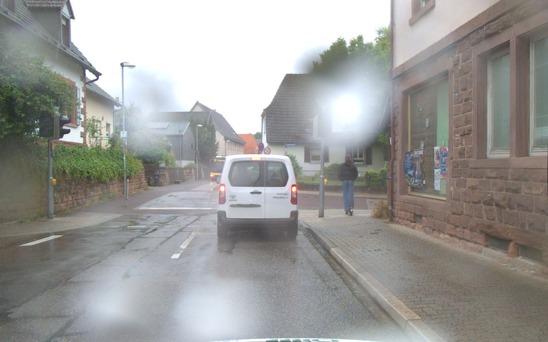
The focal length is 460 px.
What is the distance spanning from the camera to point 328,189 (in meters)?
28.4

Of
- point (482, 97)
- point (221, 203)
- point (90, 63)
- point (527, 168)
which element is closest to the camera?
point (527, 168)

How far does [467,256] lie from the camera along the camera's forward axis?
7176 millimetres

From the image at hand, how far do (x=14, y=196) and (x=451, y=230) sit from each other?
11.3 m

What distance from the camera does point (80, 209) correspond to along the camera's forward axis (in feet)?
53.9

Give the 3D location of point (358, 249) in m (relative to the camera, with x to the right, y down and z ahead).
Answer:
(1.40, 1.35, 8.07)

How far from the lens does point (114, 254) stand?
8.11 m

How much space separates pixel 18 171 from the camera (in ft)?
41.3

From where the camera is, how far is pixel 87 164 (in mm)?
17927

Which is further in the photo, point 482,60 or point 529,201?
point 482,60

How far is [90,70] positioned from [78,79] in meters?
0.80

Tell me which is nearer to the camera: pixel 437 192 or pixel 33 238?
pixel 437 192

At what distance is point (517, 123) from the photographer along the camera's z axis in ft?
21.6

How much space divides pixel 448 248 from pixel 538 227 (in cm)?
196

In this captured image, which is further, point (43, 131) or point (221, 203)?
point (43, 131)

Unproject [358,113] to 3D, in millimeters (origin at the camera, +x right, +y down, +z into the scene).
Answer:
(5458, -3554, 31388)

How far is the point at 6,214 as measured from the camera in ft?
41.5

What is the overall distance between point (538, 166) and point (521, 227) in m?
0.91

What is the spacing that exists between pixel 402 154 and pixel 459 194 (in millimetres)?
3218

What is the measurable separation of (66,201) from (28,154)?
2.76 meters

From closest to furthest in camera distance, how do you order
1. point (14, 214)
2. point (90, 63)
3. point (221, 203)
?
1. point (221, 203)
2. point (14, 214)
3. point (90, 63)

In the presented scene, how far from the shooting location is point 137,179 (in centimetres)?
2653

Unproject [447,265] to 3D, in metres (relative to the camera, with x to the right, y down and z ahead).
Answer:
(2.46, 1.35, 6.70)
